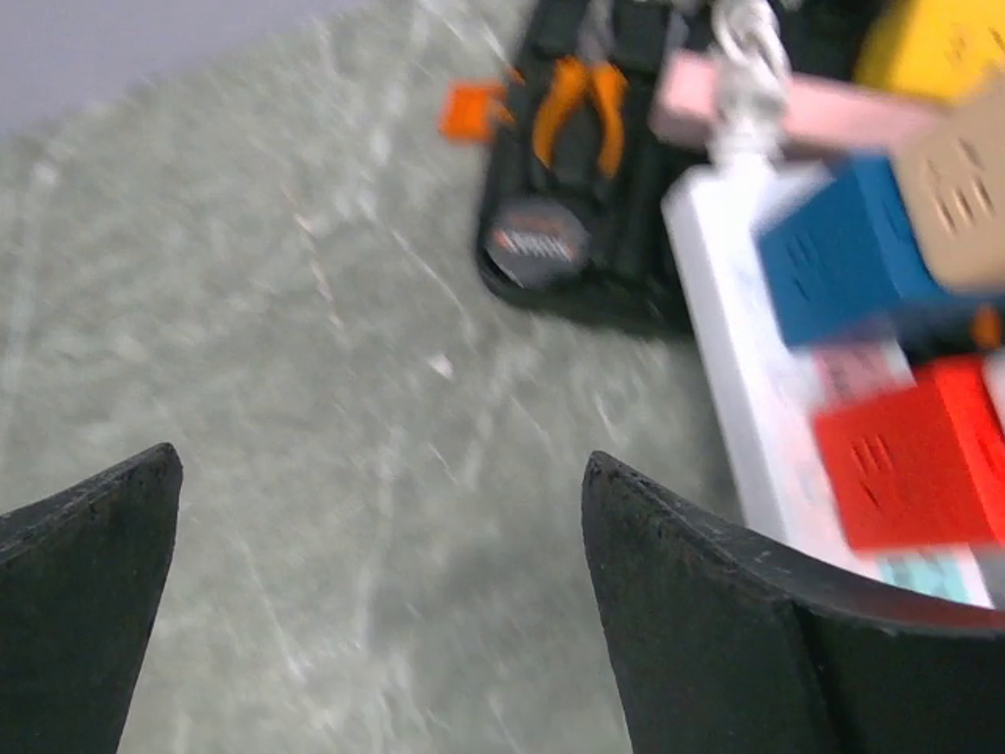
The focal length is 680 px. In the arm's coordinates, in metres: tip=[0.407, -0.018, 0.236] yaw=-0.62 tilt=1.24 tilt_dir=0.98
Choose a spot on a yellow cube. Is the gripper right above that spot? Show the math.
Yellow cube: at (939, 43)
Spot straight below the gripper: (435, 559)
Error right in the picture ~ 0.240 m
Error up in the picture ~ 0.222 m
Picture right, in the arm's axes = (cos(yaw), sin(yaw)) = (cos(-0.62), sin(-0.62)) = (0.814, -0.581)
Picture up, in the arm's axes = (-sin(yaw), cos(yaw)) = (0.581, 0.814)
Move = error right * picture right + error up * picture up = 0.240 * (0.814, -0.581) + 0.222 * (0.581, 0.814) = (0.324, 0.041) m
New position = tip + move = (0.407, -0.018) + (0.324, 0.041) = (0.731, 0.023) m
Length of the move = sqrt(0.324**2 + 0.041**2) = 0.327 m
Lined up (within 0.02 m)? 0.327 >= 0.02, so no
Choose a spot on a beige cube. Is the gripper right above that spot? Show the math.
Beige cube: at (985, 172)
Spot straight below the gripper: (435, 559)
Error right in the picture ~ 0.183 m
Error up in the picture ~ 0.102 m
Picture right, in the arm's axes = (cos(yaw), sin(yaw)) = (cos(-0.62), sin(-0.62)) = (0.814, -0.581)
Picture up, in the arm's axes = (-sin(yaw), cos(yaw)) = (0.581, 0.814)
Move = error right * picture right + error up * picture up = 0.183 * (0.814, -0.581) + 0.102 * (0.581, 0.814) = (0.208, -0.023) m
New position = tip + move = (0.407, -0.018) + (0.208, -0.023) = (0.615, -0.041) m
Length of the move = sqrt(0.208**2 + (-0.023)**2) = 0.209 m
Lined up (within 0.02 m)? 0.209 >= 0.02, so no
